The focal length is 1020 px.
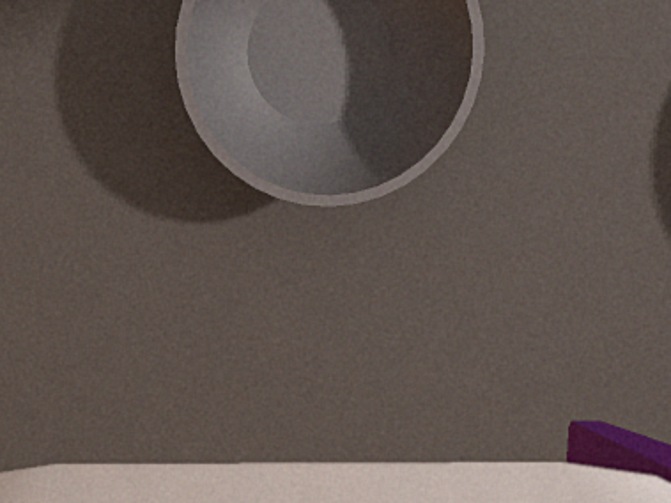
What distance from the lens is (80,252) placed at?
29.9 cm

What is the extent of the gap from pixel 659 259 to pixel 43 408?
0.195 metres

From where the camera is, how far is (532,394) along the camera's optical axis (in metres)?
0.327

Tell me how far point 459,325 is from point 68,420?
12.4cm

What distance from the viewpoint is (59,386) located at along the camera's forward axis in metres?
0.306

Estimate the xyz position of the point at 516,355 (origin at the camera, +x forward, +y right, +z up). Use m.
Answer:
(0.323, 0.056, -0.032)

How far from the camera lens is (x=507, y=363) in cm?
32.4

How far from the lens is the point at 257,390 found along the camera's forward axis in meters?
0.315

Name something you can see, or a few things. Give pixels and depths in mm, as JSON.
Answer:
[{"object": "bowl", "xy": [330, 62], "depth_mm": 294}]

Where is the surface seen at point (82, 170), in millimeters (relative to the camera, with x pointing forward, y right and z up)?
(294, -74, 24)

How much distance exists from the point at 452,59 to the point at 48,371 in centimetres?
15.0

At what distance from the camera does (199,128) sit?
0.266m

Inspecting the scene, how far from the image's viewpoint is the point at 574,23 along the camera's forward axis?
12.02 inches

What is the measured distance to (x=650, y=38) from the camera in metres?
0.309
